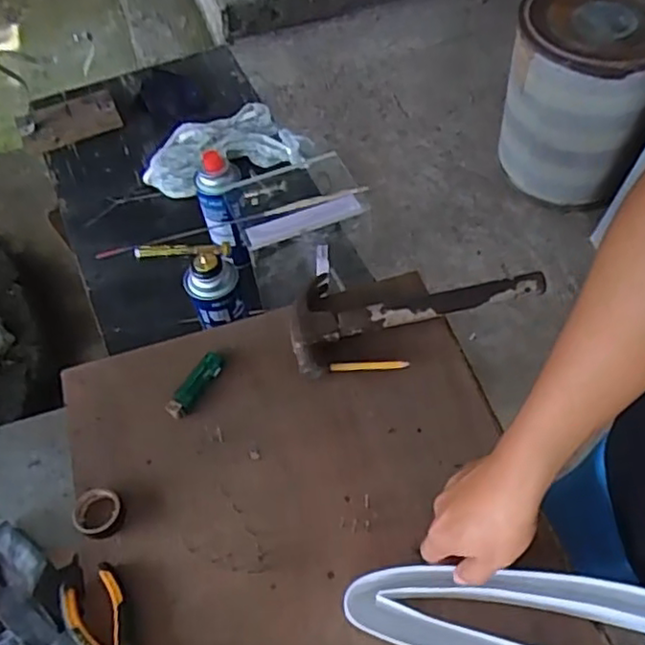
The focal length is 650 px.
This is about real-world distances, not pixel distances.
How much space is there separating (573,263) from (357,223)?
3.558 ft

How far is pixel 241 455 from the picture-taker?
659mm

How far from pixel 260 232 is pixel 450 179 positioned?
125.2 cm

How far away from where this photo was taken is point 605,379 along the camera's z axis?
420 millimetres

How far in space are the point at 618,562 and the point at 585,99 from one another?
1274mm

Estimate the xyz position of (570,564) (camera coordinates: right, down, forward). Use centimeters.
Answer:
(23.9, 23.3, 59.9)

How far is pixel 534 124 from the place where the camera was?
163.7 centimetres

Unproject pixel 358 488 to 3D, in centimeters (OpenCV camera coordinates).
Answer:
(3.6, 16.4, 63.3)

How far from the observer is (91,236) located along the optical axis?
3.629ft

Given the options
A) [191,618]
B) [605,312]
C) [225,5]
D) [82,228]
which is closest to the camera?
[605,312]

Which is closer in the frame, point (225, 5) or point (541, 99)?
point (541, 99)

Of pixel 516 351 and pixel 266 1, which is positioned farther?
pixel 266 1

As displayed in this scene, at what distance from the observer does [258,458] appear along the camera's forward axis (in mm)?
657

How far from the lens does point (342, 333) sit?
0.711m

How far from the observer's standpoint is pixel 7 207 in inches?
75.48

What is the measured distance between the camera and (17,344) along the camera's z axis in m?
1.568

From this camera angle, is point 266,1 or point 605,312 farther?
point 266,1

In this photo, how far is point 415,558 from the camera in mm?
592

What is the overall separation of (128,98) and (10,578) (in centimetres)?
94.4

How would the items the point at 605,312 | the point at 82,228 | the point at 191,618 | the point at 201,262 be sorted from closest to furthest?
the point at 605,312
the point at 191,618
the point at 201,262
the point at 82,228

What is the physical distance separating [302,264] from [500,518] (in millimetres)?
445

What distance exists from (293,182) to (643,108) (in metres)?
0.977

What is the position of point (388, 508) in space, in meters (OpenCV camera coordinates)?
(0.064, 0.179, 0.614)
